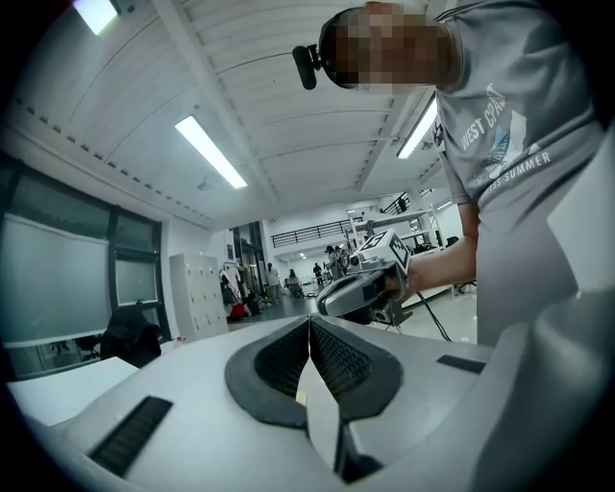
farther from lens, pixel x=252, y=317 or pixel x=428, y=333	pixel x=252, y=317
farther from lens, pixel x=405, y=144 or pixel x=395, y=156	pixel x=395, y=156
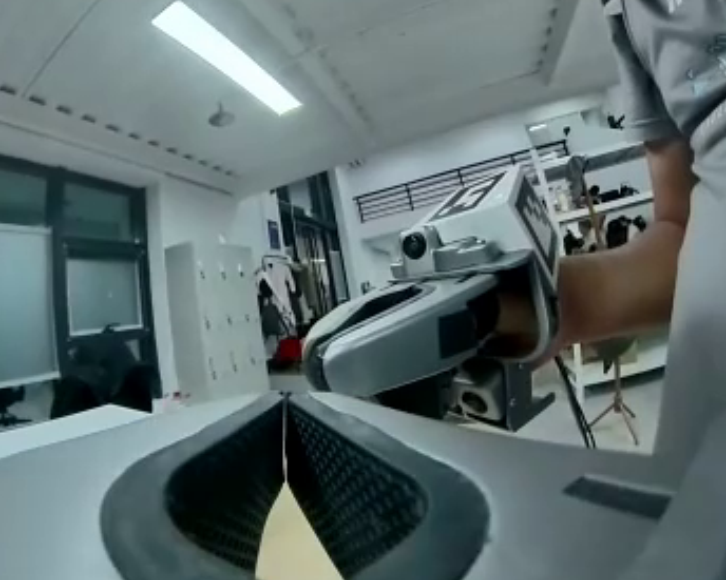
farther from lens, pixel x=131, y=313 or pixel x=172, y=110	pixel x=131, y=313
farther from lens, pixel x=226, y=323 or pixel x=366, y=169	pixel x=366, y=169
